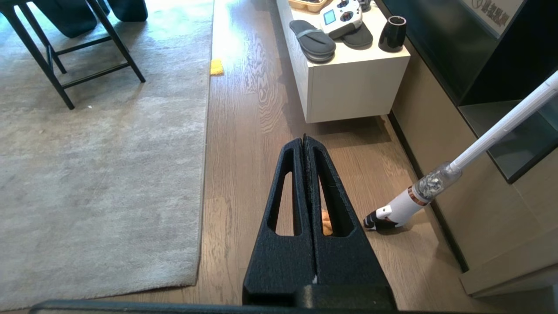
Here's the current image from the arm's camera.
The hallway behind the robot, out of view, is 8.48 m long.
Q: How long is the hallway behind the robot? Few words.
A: 8.48 m
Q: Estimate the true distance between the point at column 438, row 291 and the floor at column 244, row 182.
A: Approximately 0.80 metres.
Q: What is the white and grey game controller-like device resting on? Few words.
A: the white cabinet
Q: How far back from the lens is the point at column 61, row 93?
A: Approximately 1.43 metres.
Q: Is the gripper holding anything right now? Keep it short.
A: no, nothing held
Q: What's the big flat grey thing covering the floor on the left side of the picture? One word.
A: rug
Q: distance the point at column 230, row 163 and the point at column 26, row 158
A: Approximately 0.98 metres.
